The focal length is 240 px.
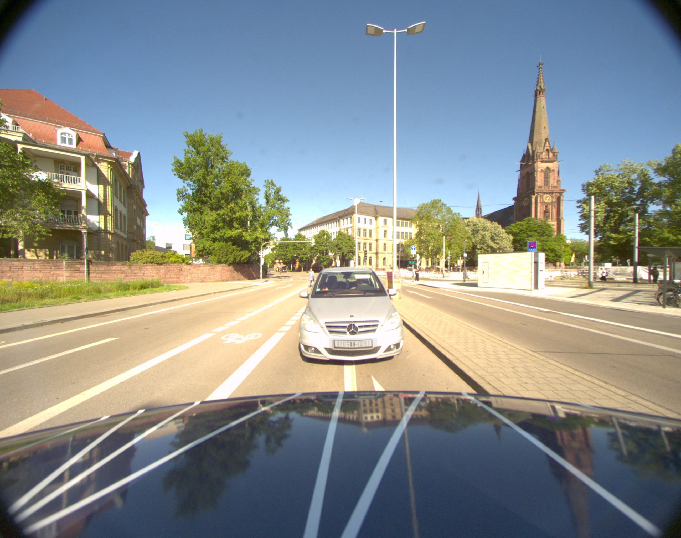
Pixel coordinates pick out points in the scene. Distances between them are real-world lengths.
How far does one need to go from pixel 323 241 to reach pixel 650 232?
67340 mm

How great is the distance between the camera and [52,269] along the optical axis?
61.9 feet

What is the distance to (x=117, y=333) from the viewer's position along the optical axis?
695 cm

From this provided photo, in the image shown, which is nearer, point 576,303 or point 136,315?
point 136,315

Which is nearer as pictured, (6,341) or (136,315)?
(6,341)

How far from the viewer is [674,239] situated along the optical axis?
33856 mm

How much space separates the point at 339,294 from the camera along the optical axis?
5741mm

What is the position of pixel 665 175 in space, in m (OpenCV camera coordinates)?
(51.87, -15.47, 38.34)

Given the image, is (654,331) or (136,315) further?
(136,315)

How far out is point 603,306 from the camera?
10.4 m

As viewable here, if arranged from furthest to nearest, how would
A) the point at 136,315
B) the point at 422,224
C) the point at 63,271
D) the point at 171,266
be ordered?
the point at 422,224 → the point at 171,266 → the point at 63,271 → the point at 136,315

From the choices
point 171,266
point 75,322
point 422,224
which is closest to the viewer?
point 75,322

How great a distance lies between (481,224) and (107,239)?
76.1 metres

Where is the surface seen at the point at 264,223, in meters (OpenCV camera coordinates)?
(-12.05, -7.53, 37.42)

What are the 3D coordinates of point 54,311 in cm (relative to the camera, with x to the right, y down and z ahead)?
(-1175, 161, 978)

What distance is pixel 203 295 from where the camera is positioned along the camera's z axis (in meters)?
16.0

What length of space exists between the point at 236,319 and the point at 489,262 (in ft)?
63.2

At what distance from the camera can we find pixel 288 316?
28.7 ft

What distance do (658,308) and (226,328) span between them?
17.4m

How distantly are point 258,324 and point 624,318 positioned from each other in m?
12.3

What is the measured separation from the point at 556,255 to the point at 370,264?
58.8 metres

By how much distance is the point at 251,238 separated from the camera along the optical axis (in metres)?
32.9

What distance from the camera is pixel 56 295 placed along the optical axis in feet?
38.8
